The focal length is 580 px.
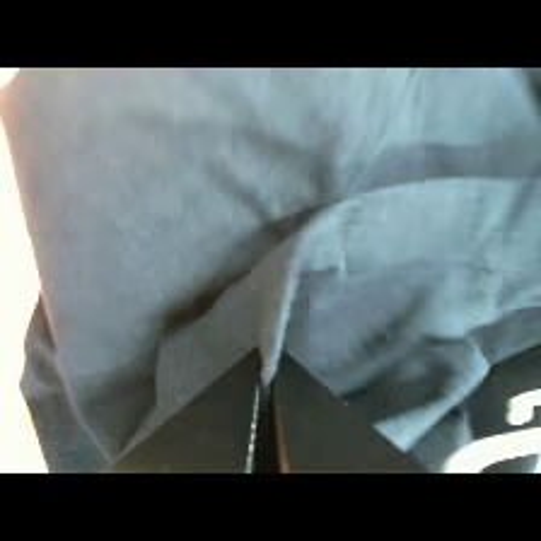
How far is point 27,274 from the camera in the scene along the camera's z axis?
20.8 cm
